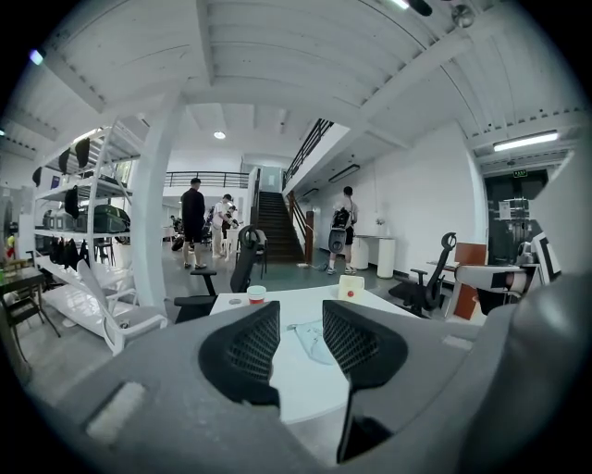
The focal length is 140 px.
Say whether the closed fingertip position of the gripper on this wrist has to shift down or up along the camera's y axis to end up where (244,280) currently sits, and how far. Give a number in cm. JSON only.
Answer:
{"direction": "down", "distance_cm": 26.6}

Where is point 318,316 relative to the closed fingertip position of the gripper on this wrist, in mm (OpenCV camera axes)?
(77, 289, 408)

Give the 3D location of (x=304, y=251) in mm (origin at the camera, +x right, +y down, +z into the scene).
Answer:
(185, 496, 3689)

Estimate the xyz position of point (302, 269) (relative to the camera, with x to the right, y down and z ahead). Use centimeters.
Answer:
(10.7, 78.4, 287.9)

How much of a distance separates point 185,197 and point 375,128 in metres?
3.212

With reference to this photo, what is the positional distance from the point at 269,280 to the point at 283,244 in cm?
178.0

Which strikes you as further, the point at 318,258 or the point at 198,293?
the point at 318,258

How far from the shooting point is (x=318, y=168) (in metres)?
3.113

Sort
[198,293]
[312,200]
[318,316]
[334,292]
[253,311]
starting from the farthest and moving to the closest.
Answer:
[312,200]
[198,293]
[334,292]
[318,316]
[253,311]

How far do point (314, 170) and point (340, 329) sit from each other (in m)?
3.604

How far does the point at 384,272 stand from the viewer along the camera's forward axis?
2.224 metres

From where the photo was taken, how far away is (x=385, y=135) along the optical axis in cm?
176.1

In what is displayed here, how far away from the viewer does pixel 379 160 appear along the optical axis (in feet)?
8.768

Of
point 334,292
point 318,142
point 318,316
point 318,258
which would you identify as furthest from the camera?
point 318,258

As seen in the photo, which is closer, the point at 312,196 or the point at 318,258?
the point at 318,258

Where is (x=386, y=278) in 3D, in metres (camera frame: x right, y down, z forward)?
(1.599, 0.823, 2.209)

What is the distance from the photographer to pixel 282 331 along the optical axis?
41.5 centimetres

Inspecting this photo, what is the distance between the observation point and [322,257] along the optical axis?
12.629 feet

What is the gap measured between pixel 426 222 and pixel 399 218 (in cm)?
55.7

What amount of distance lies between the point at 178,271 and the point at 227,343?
2.952 m

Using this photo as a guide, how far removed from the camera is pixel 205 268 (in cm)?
245.4

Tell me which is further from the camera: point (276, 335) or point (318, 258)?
point (318, 258)

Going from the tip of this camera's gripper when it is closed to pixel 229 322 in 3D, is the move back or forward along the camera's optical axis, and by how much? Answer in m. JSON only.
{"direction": "back", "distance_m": 0.043}

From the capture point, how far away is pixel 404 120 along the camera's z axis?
58.40 inches

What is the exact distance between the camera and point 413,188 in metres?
1.982

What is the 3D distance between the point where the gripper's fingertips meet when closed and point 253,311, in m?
0.045

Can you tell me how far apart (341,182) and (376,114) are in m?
2.531
